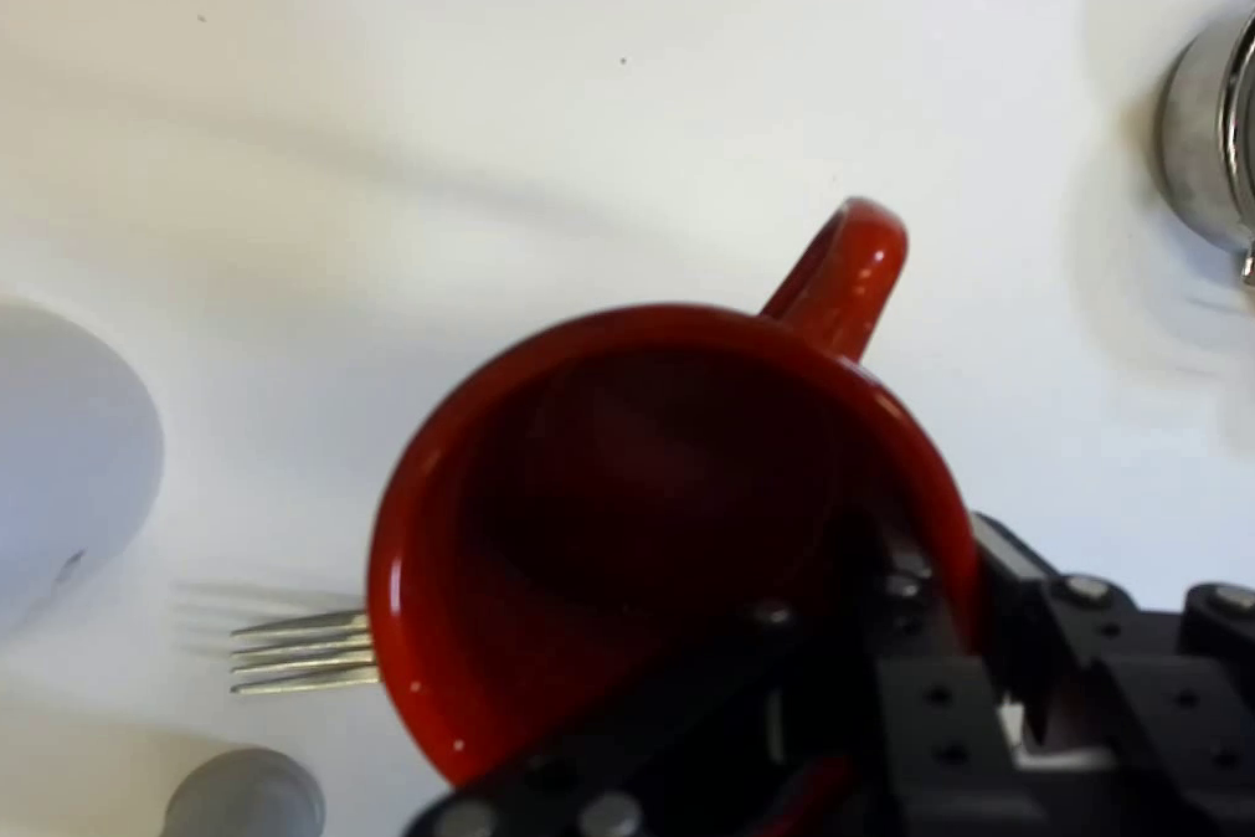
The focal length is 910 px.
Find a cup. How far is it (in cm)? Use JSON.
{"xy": [636, 467], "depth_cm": 18.4}
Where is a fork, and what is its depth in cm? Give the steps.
Pixel: (304, 653)
Edges: (296, 619), (306, 690)
Apparent span = sqrt((306 - 296)^2 + (690 - 619)^2) = 72 px
Real span ≈ 2.3 cm
Depth = focal length * real span / apparent span = 910 * 2.3 / 72 = 29.1 cm
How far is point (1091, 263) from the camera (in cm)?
33.0
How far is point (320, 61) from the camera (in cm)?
26.3
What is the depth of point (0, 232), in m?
0.250
